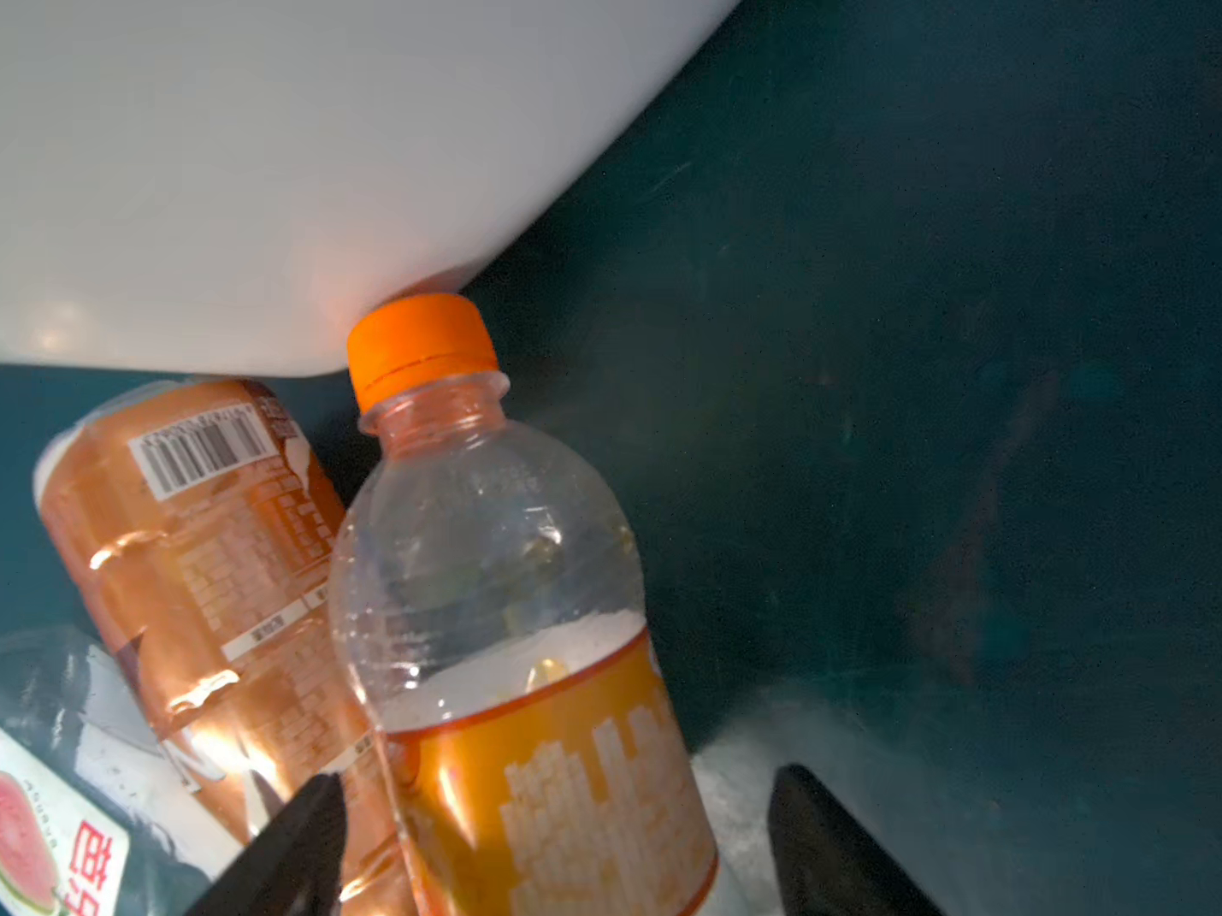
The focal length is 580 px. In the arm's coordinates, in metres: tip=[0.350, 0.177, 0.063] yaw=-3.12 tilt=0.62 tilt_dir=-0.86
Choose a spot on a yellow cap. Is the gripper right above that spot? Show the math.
Yellow cap: pixel (421, 339)
Where the gripper would land: (533, 799)
Error right in the picture ≈ -0.026 m
Error up in the picture ≈ 0.074 m
Picture right, in the arm's axes = (cos(yaw), sin(yaw)) = (cos(-3.12), sin(-3.12)) = (-1.000, -0.022)
Picture up, in the arm's axes = (-sin(yaw), cos(yaw)) = (0.022, -1.000)
Move = error right × picture right + error up × picture up = -0.026 × (-1.000, -0.022) + 0.074 × (0.022, -1.000) = (0.028, -0.073) m
Target = tip + move = (0.350, 0.177) + (0.028, -0.073) = (0.378, 0.104) m
Length of the move = √(0.028² + (-0.073)²) = 0.078 m
Lined up (within 0.02 m)? 0.078 ≥ 0.02, so no
